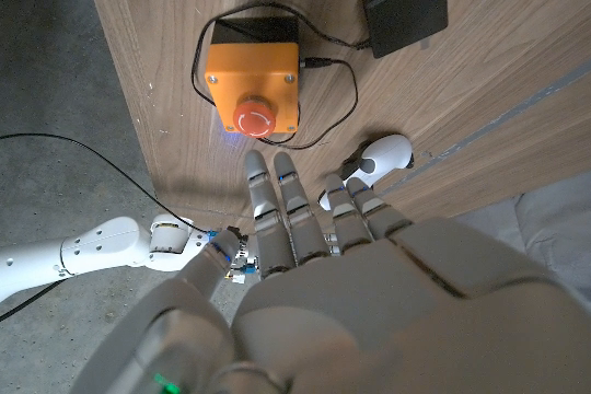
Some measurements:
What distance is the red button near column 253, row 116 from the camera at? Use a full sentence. Along the camera's viewing axis, the red button near column 253, row 116 is 216 mm out.
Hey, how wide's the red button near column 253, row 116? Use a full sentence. Measured across, the red button near column 253, row 116 comes to 37 mm.
